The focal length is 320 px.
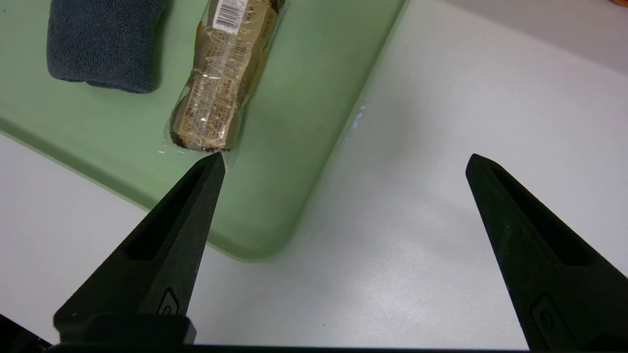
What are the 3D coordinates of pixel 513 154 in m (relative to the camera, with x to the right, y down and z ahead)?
(0.136, -0.016, 0.217)

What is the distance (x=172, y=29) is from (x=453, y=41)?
206 mm

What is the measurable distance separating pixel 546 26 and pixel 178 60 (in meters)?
0.26

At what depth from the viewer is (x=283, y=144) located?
233 mm

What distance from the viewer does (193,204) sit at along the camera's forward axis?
3.48 inches

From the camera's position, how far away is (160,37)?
0.790 ft

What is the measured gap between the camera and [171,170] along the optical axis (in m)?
0.24

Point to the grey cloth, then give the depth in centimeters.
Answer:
[103, 44], 19.9 centimeters

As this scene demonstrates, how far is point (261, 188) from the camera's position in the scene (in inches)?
9.24

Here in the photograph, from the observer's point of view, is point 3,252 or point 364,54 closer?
point 364,54

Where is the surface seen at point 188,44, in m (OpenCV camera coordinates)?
(-0.097, -0.101, 0.239)

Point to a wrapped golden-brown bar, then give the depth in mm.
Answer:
(218, 83), 205 mm

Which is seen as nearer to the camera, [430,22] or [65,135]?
[430,22]

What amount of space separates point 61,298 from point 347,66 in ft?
0.95

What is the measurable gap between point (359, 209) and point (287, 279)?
7.4cm

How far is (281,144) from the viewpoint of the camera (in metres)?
0.23

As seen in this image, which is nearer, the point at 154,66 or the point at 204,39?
the point at 204,39

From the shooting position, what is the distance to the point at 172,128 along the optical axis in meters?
0.21

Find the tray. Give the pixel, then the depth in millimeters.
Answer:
(303, 122), 231 millimeters

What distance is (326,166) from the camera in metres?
0.23
